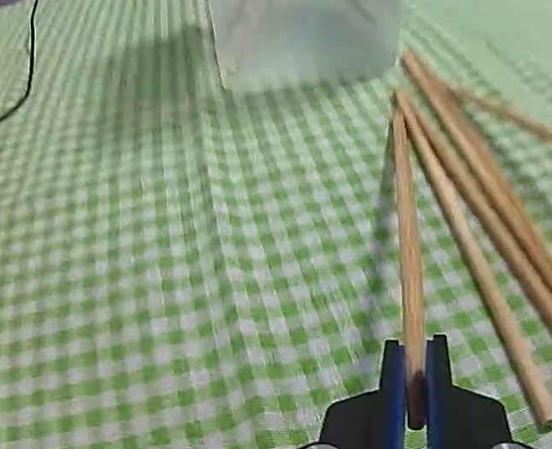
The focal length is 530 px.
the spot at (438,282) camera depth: 22 centimetres
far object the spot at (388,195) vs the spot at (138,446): the spot at (388,195)
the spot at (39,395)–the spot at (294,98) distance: 24 centimetres
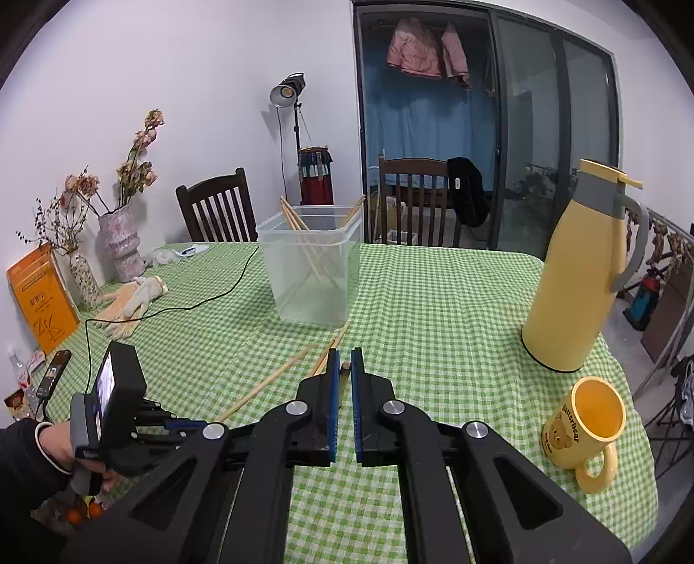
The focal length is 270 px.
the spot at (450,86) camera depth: 219 centimetres
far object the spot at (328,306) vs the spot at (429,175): the spot at (429,175)
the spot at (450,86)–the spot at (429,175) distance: 223 centimetres
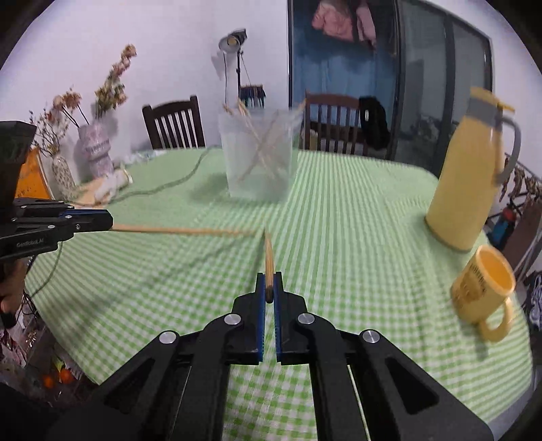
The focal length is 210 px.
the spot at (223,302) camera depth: 24 centimetres
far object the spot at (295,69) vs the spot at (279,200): the spot at (295,69)
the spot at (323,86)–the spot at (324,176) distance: 283 centimetres
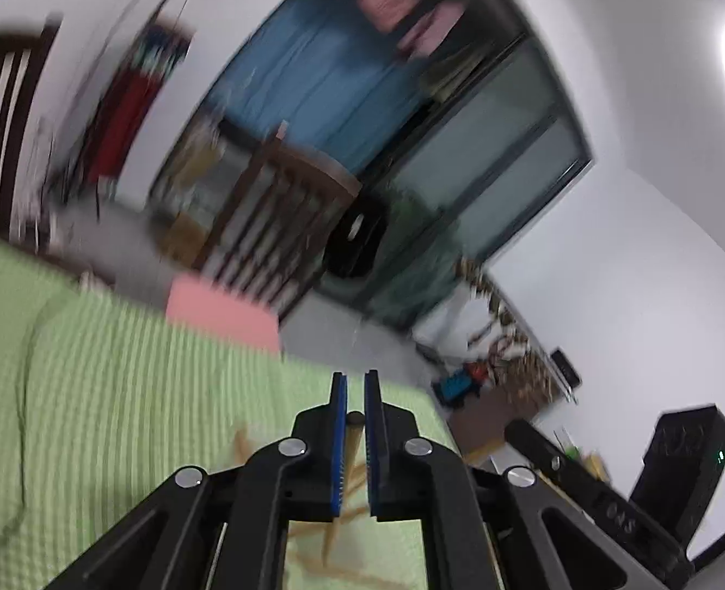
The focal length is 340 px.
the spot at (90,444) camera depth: 23 centimetres
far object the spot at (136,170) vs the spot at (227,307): the spot at (136,170)
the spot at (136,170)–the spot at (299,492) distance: 180 centimetres
